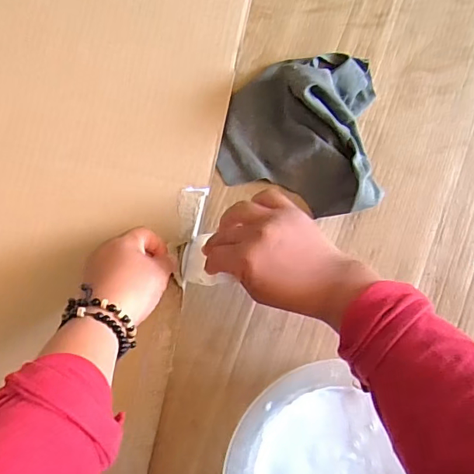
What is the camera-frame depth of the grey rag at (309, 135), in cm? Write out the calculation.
Edge pixels: (215, 164), (370, 164)
True span parallel to the image plane ≈ 15.8 cm
Apparent span = 370 − 215 = 155 px
Focal length ≈ 450 px
Depth = focal length × true span / apparent span = 450 × 15.8 / 155 = 45.9 cm
